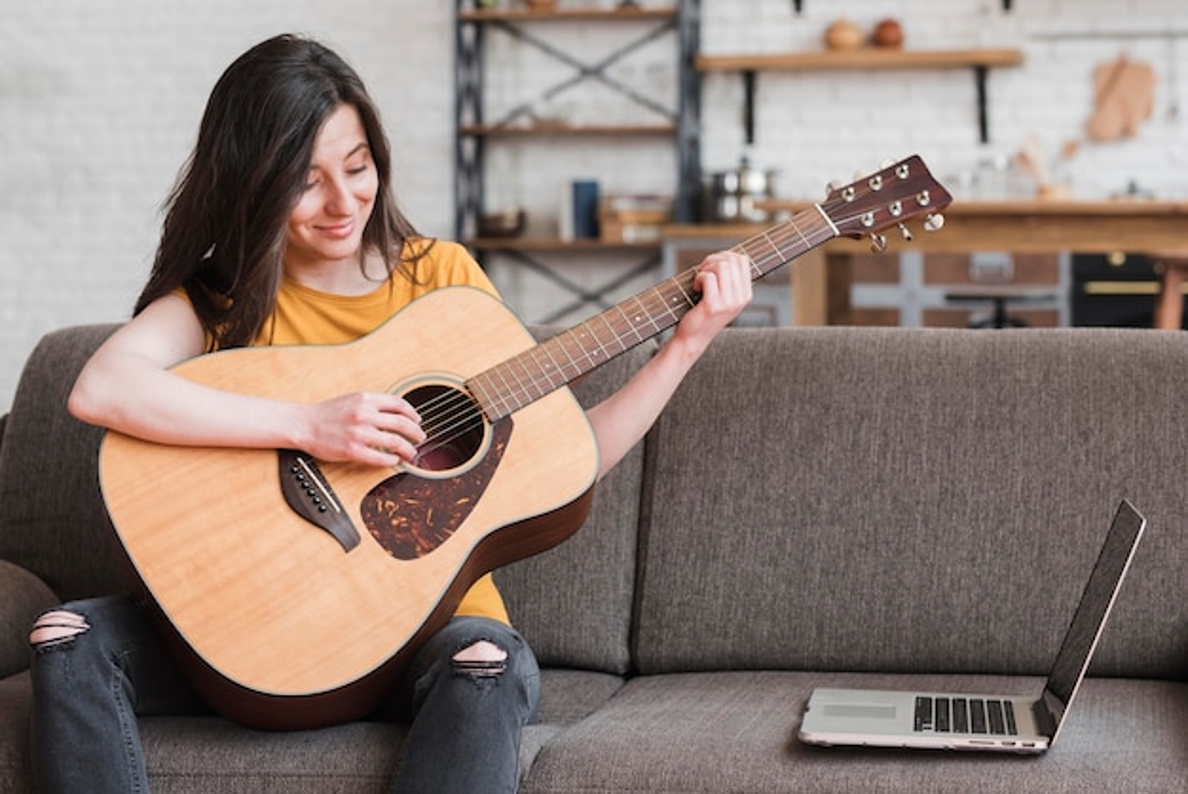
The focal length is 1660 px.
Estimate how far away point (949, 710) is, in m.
1.761
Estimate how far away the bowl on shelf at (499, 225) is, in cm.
663.3
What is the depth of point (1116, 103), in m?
6.340
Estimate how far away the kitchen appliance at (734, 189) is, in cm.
630.5
